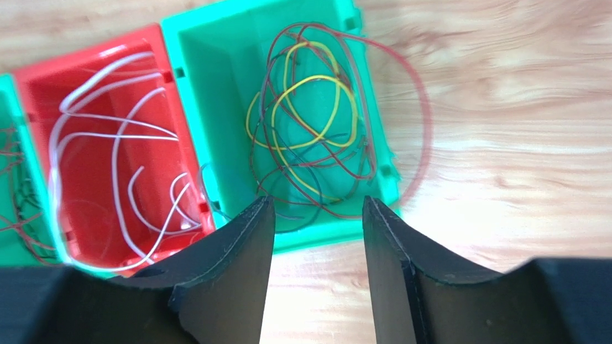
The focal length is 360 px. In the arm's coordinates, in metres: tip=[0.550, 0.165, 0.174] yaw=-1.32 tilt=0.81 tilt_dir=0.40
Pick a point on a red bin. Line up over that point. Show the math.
Red bin: at (44, 90)
Where the gripper would land: (347, 170)
Gap right in the picture ≈ -0.213 m
Gap up in the picture ≈ 0.064 m
Picture right, in the arm's axes = (cos(yaw), sin(yaw)) = (cos(-1.32), sin(-1.32)) = (0.248, -0.969)
Picture up, in the arm's axes = (-sin(yaw), cos(yaw)) = (0.969, 0.248)
Move = gap right × picture right + gap up × picture up = -0.213 × (0.248, -0.969) + 0.064 × (0.969, 0.248) = (0.009, 0.222) m
New position = tip + move = (0.550, 0.165) + (0.009, 0.222) = (0.559, 0.387) m
Length of the move = √(0.009² + 0.222²) = 0.222 m
Lined up to begin with (within 0.02 m)? 0.222 ≥ 0.02, so no
